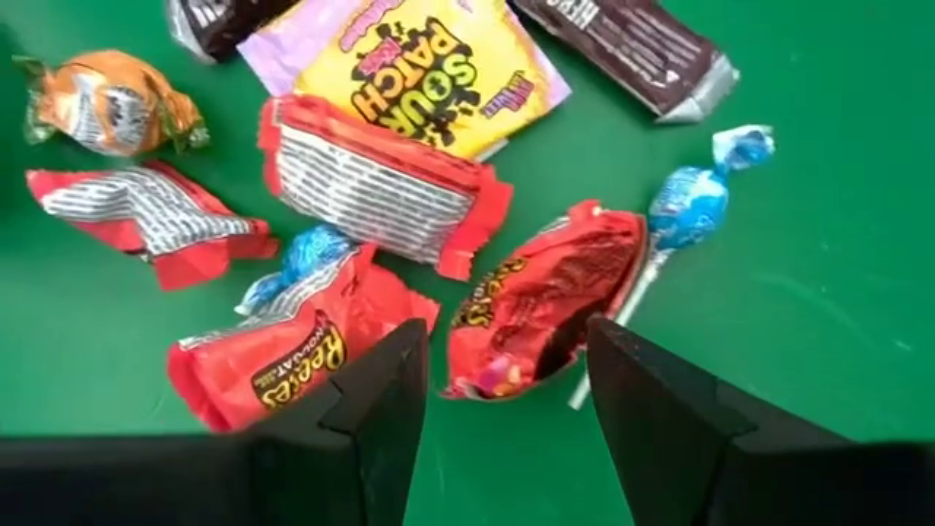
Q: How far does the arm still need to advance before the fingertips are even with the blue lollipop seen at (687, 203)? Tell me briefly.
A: About 0.031 m, forward only.
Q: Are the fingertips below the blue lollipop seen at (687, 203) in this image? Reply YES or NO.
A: YES.
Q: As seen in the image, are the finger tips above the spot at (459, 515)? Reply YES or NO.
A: YES.
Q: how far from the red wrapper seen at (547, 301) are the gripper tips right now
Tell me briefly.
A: My estimate: 0.013 m.
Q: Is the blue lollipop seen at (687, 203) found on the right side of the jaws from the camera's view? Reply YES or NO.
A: YES
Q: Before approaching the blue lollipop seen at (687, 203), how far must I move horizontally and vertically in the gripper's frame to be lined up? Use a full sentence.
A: The gripper should go 0.050 m to the right and 0.025 m up.
